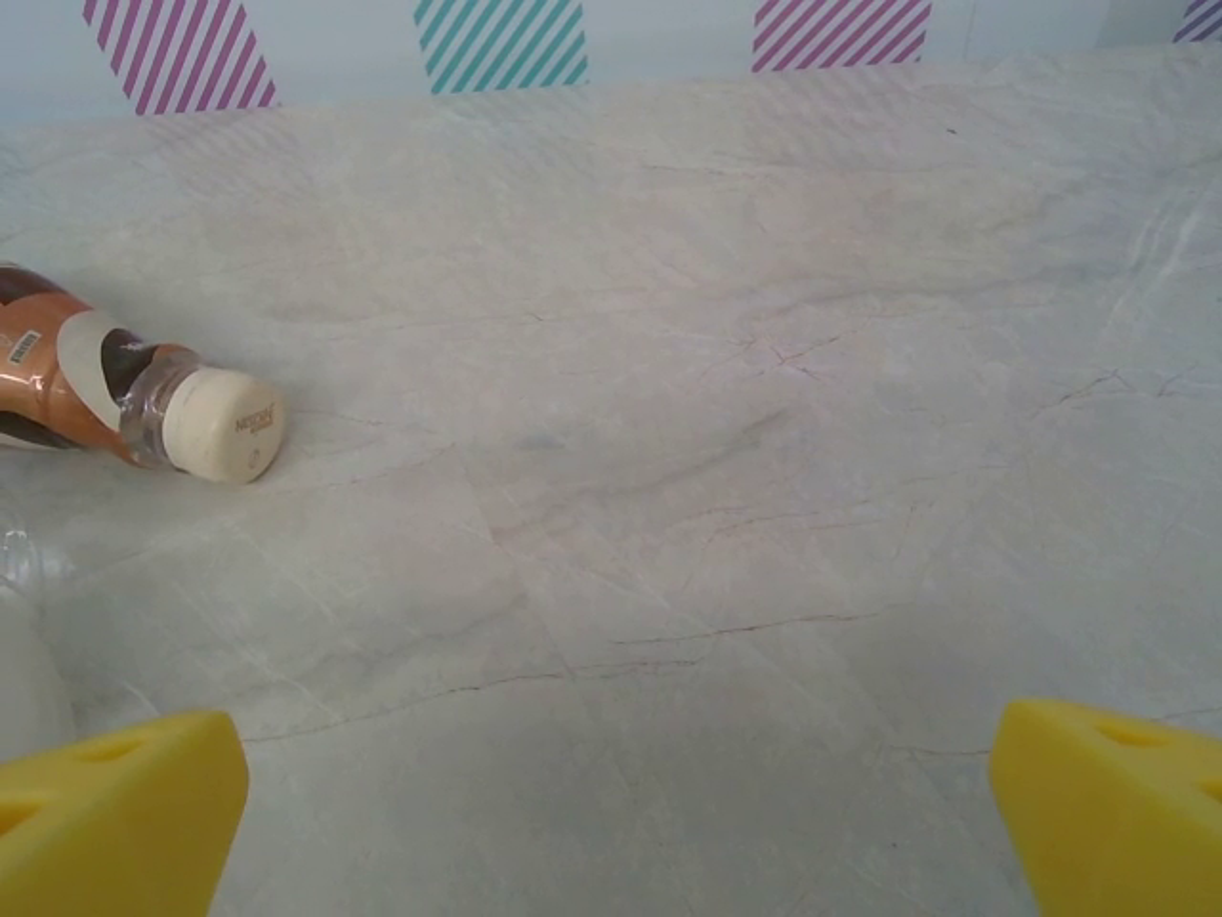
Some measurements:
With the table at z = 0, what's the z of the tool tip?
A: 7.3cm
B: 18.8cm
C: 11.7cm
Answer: A: 7.3cm
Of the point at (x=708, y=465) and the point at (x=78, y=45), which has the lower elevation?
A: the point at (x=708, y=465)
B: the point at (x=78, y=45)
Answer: A: the point at (x=708, y=465)
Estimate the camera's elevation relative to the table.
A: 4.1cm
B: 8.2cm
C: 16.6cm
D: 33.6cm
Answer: C: 16.6cm
